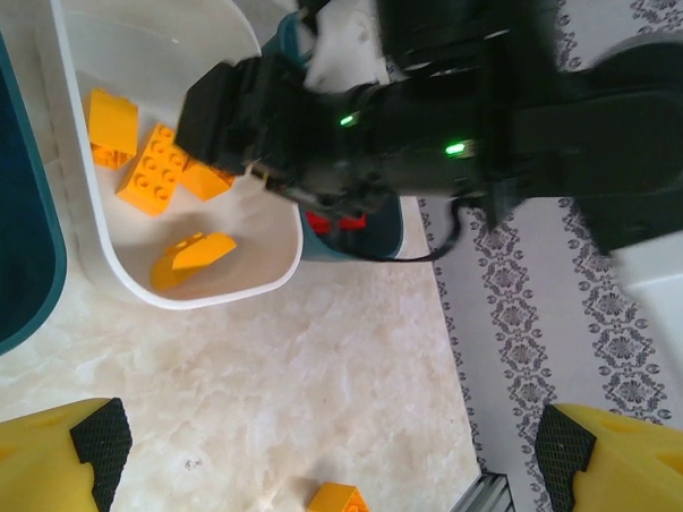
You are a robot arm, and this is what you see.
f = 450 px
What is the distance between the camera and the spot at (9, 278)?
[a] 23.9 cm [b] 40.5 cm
[a] 23.9 cm
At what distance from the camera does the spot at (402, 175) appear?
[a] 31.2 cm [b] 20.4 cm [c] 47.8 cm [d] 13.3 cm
[b] 20.4 cm
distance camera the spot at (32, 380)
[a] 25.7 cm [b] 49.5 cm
[a] 25.7 cm
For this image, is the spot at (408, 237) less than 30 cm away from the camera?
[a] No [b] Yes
[a] No
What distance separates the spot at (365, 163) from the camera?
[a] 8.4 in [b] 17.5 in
[a] 8.4 in
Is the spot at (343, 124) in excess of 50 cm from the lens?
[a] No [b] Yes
[a] No
